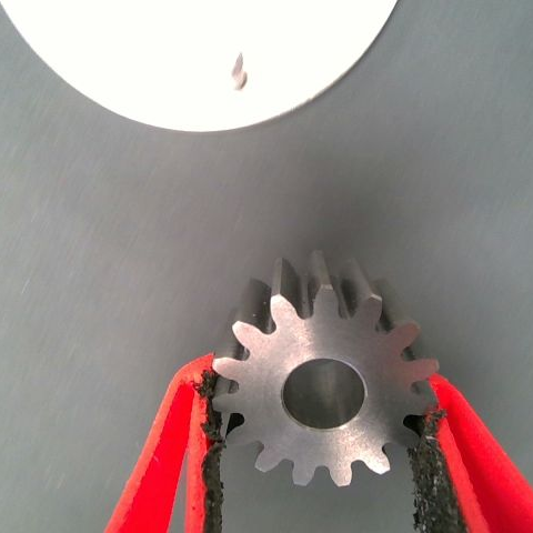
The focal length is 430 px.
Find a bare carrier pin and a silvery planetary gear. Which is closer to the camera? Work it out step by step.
Bare carrier pin: pixel (240, 71), depth ~ 13.5 cm
Silvery planetary gear: pixel (321, 383), depth ~ 8.3 cm
Comparison: 8.3 < 13.5
Closer to the camera: silvery planetary gear
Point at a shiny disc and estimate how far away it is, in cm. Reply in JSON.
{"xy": [195, 56], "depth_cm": 13.4}
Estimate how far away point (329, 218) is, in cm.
15.3
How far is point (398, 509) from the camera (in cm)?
17.4
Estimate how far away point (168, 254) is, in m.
0.153
